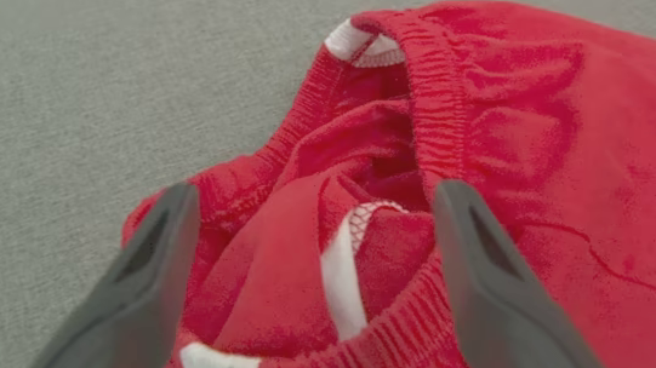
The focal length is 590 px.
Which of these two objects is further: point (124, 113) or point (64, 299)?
point (124, 113)

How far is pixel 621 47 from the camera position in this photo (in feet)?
0.72

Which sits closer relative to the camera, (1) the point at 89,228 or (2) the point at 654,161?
(2) the point at 654,161

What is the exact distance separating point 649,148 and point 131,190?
187mm

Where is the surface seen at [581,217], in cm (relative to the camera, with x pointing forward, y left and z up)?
(18.2, -7.8, -1.0)

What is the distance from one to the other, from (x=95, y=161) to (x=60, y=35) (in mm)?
89

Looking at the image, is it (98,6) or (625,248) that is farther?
(98,6)

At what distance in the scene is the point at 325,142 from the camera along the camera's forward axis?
7.86 inches

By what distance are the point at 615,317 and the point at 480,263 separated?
0.12m

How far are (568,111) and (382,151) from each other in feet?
0.20

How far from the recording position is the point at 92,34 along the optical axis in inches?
11.22

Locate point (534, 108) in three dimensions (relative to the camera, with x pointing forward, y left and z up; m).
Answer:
(0.197, -0.069, 0.025)

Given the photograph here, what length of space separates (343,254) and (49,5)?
24.0 centimetres

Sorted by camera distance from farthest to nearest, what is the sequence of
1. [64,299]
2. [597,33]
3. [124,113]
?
1. [124,113]
2. [597,33]
3. [64,299]

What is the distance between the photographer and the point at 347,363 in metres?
0.13

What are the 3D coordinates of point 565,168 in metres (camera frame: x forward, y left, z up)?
(0.185, -0.075, 0.005)

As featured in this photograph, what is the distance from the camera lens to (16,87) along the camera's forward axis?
25.6 centimetres

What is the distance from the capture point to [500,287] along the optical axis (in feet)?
0.27

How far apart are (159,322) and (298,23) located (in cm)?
23.8

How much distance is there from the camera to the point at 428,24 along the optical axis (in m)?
0.22

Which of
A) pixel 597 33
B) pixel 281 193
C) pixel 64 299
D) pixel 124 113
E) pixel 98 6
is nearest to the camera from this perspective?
pixel 281 193

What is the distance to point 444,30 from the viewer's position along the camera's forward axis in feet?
0.71

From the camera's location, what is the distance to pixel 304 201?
16.6 centimetres
